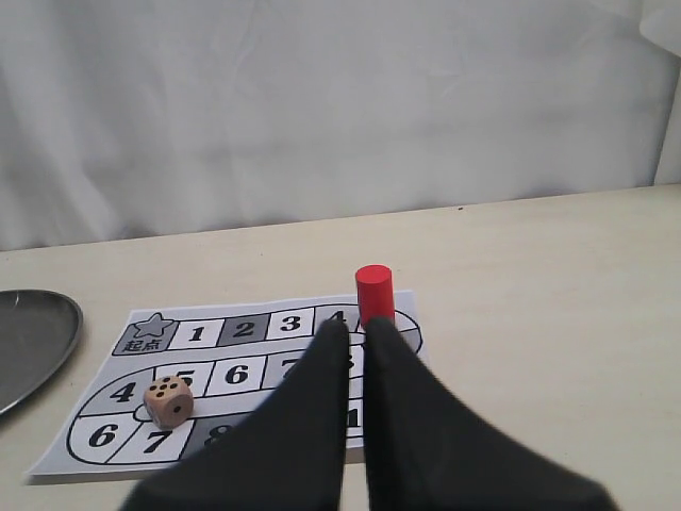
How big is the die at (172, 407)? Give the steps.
True size: about 3.9 cm
Edges: (156, 380), (182, 423)
Size in the image = sqrt((182 - 156)^2 + (423 - 380)^2) = 50 px
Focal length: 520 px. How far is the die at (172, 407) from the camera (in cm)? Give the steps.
Depth = focal length * true size / size in the image = 520 * 3.9 / 50 = 40.6 cm
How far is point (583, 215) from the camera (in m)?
0.67
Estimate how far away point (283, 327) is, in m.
0.51
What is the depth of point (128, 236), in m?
0.76
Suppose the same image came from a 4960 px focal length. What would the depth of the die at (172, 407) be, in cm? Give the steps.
Depth = focal length * true size / size in the image = 4960 * 3.9 / 50 = 386.9 cm
